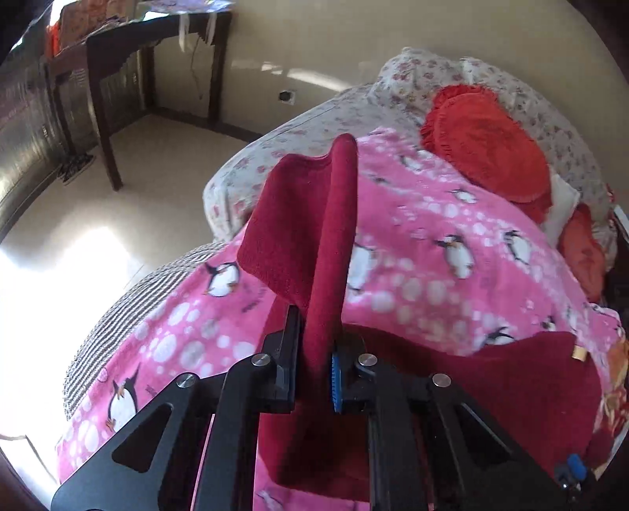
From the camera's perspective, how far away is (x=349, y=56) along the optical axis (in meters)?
0.790

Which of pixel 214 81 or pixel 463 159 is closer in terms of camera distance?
pixel 463 159

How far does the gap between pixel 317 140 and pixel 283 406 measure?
438mm

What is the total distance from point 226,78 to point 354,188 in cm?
151.4

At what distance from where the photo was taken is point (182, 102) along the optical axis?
4.155 feet

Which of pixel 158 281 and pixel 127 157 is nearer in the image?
pixel 158 281

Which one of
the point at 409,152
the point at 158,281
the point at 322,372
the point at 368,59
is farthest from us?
the point at 368,59

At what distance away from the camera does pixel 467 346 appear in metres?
0.185

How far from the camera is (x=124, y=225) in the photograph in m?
0.827

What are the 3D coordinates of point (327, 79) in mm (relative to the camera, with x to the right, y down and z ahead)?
(76, -845, 924)

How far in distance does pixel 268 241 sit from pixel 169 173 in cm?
123.8

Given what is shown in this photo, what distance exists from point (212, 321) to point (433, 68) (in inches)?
33.24

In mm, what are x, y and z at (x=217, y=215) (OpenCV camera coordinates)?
(-153, -69, 371)

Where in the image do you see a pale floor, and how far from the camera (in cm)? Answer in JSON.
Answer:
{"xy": [138, 165], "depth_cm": 102.9}

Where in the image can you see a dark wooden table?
(108,51)

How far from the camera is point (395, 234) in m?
0.217

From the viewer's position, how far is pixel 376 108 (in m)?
0.618

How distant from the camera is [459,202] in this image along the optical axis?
0.897 ft

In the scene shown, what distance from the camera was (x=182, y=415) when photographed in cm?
4.8
